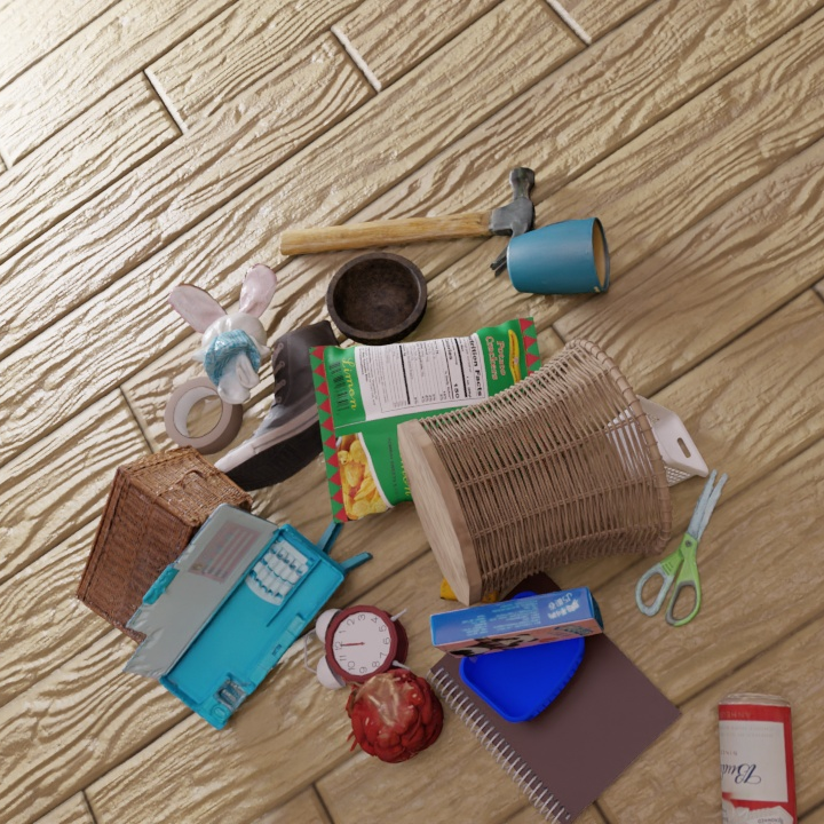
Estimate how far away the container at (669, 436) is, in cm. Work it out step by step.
Endpoints: (643, 397), (673, 485)
Actual size ~ 9.7 cm
Size in pixels = sqrt((673 - 643)**2 + (485 - 397)**2) = 93 px
Focal length ~ 1050 px
Depth = focal length * actual size / size in pixels = 1050 * 9.7 / 93 = 109.5 cm
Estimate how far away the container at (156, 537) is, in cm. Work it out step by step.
Endpoints: (207, 462), (86, 606)
Actual size ~ 21.0 cm
Size in pixels = sqrt((207 - 86)**2 + (606 - 462)**2) = 188 px
Depth = focal length * actual size / size in pixels = 1050 * 21.0 / 188 = 117.3 cm
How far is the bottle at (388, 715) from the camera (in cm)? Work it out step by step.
Endpoints: (347, 714), (444, 715)
Actual size ~ 9.9 cm
Size in pixels = sqrt((444 - 347)**2 + (715 - 714)**2) = 97 px
Depth = focal length * actual size / size in pixels = 1050 * 9.9 / 97 = 107.2 cm
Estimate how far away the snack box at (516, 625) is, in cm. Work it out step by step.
Endpoints: (431, 637), (598, 609)
Actual size ~ 16.2 cm
Size in pixels = sqrt((598 - 431)**2 + (637 - 609)**2) = 169 px
Depth = focal length * actual size / size in pixels = 1050 * 16.2 / 169 = 100.7 cm
